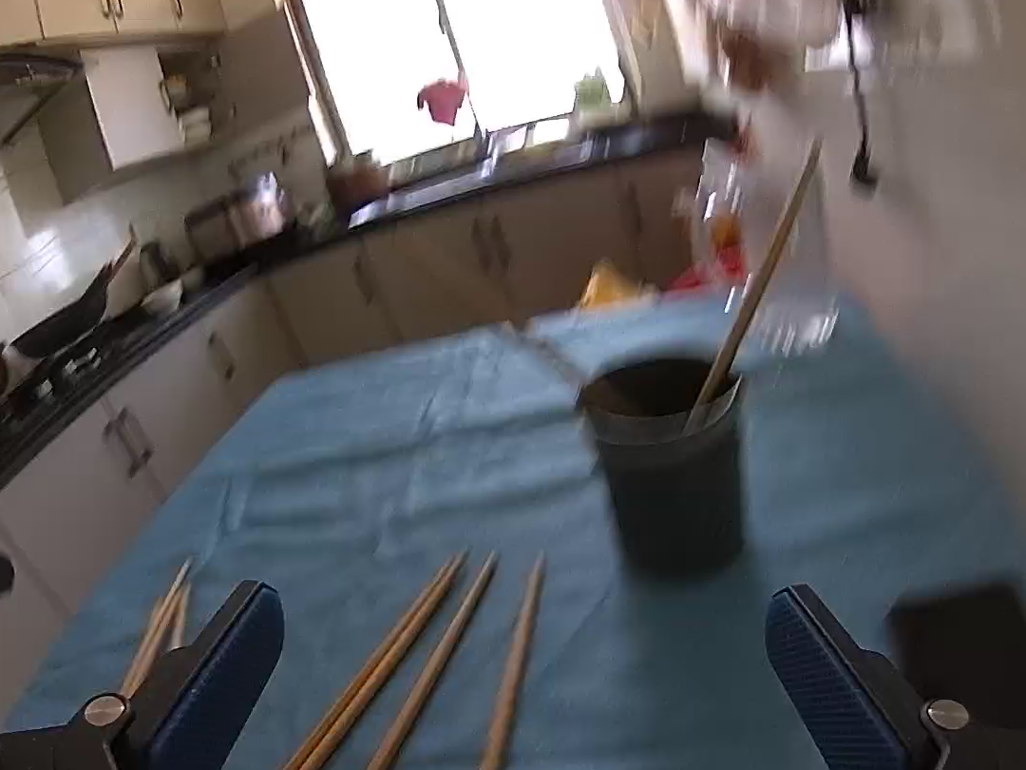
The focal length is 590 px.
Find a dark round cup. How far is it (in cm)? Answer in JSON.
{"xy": [674, 479], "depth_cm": 25.6}
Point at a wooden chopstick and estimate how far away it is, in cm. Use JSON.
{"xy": [436, 664], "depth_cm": 28.3}
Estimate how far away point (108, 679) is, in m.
0.32
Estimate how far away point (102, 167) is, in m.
1.30
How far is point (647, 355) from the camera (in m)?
0.30
